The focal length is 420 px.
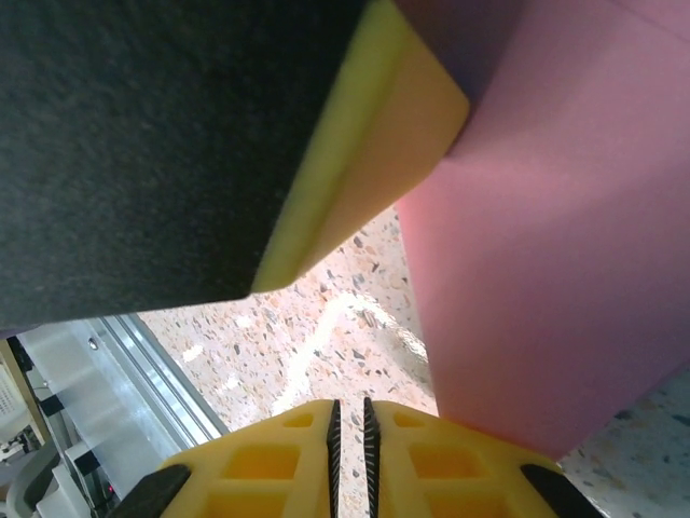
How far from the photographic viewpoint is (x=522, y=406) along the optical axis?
82 millimetres

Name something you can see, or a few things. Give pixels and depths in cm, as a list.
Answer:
- paper [539, 248]: 6.9 cm

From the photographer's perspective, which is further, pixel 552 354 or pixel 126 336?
pixel 126 336

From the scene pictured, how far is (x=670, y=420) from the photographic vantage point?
0.065 meters

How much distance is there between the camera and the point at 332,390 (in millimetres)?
127

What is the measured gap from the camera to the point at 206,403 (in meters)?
0.209

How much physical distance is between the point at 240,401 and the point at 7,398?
5.762 feet

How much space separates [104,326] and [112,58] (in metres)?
0.295

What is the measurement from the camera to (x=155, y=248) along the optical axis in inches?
1.67

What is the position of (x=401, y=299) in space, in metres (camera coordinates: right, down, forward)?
(0.012, 0.008, 0.094)

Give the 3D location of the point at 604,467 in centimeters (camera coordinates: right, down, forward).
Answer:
(4.7, 3.7, 7.6)

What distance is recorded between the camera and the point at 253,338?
0.149 meters

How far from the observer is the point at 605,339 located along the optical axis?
67mm

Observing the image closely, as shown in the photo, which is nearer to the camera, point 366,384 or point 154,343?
point 366,384

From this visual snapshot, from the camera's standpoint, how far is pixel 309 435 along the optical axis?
72 millimetres

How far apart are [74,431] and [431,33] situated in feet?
2.830

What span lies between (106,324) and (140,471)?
0.209 metres

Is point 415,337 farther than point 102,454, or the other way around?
point 102,454
